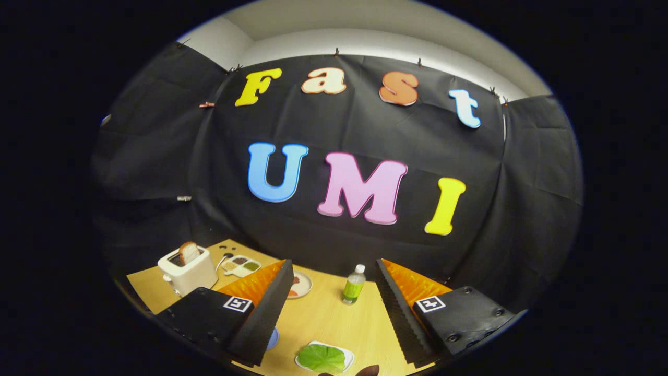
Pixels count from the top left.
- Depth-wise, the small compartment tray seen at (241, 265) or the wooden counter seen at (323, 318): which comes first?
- The wooden counter
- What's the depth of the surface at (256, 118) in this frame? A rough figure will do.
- 786 mm
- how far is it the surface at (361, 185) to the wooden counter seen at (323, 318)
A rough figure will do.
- 617 mm
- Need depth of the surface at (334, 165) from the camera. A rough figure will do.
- 727 mm
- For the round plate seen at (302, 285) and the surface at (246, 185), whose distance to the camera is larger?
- The surface at (246, 185)
